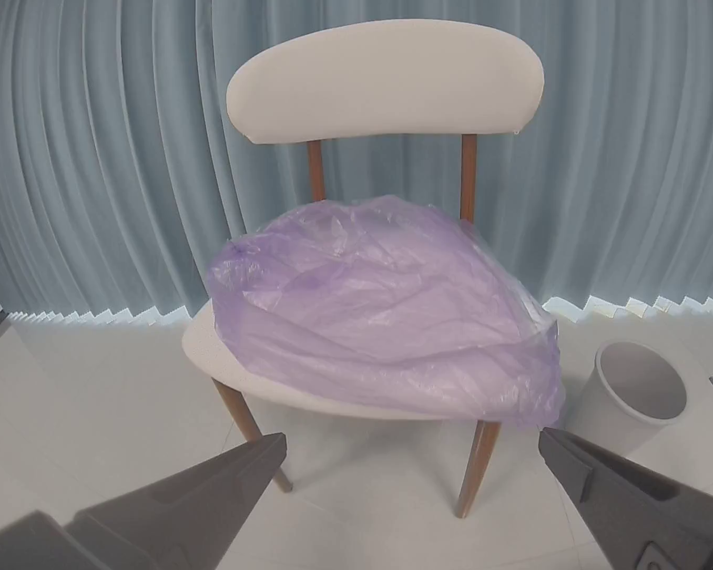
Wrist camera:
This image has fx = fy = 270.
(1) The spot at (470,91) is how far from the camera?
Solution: Depth: 33.1 cm.
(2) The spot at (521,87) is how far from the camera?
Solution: Depth: 28.6 cm.
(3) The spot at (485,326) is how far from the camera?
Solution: Depth: 23.6 cm.
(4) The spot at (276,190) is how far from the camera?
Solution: Depth: 75.5 cm.
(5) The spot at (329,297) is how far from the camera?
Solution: Depth: 29.3 cm.
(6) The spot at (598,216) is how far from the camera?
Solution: Depth: 66.5 cm.
